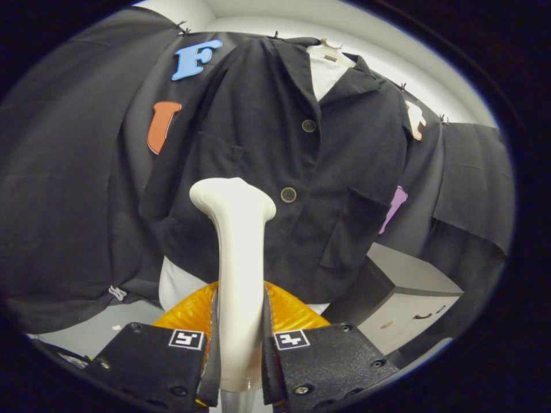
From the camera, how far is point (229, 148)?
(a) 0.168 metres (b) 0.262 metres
b
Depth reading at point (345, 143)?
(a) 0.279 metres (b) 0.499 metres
a
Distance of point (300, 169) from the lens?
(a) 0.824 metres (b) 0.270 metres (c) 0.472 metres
b
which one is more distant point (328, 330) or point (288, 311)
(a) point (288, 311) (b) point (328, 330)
a
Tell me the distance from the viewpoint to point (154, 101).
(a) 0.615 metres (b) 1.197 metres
a
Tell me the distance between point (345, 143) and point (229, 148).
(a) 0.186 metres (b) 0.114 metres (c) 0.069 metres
a
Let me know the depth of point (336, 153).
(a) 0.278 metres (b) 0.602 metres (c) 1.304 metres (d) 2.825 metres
a
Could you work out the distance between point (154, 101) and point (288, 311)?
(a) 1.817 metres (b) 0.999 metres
b
